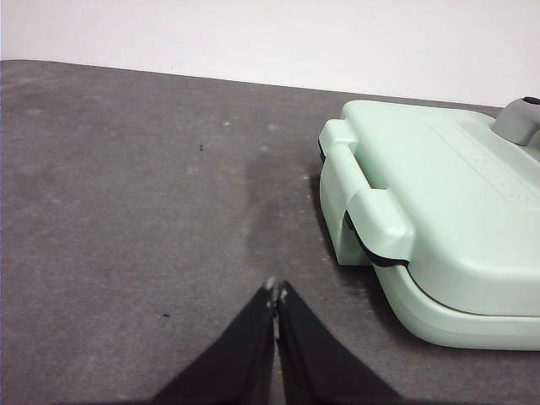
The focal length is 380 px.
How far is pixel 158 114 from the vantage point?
20.26 inches

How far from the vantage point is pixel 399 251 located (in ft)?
0.745

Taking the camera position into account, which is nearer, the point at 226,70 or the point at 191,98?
the point at 191,98

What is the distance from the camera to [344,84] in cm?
71.5

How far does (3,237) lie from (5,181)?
0.084 meters

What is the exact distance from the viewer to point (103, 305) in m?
0.248

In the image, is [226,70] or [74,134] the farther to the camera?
[226,70]

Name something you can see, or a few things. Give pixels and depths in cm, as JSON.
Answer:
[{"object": "flat griddle cover", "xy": [440, 194], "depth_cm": 24.7}, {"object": "steel handle", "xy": [518, 121], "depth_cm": 32.8}]

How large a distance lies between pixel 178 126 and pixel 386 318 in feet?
1.145

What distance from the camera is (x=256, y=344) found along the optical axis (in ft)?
0.270

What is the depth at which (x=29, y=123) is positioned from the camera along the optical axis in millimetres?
445

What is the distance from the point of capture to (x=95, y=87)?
1.875ft

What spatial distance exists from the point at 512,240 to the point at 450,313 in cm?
5.5

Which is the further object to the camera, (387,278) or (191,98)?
(191,98)

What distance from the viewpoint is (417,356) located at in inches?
9.77

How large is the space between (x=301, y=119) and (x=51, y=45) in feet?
1.412

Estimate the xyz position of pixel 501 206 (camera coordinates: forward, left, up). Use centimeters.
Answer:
(24.3, -14.2, -0.2)

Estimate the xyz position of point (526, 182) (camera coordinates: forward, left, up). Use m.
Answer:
(0.275, -0.179, 0.014)
